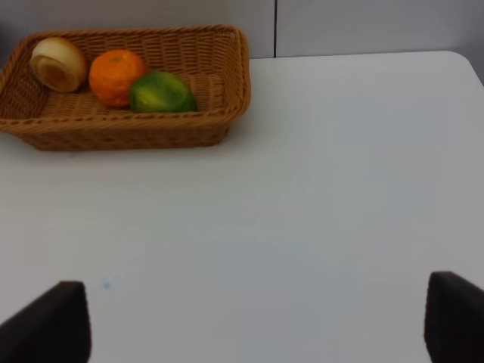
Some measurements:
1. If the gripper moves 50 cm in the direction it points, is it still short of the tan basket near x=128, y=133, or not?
No.
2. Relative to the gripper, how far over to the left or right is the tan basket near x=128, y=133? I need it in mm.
For the tan basket near x=128, y=133: 127 mm left.
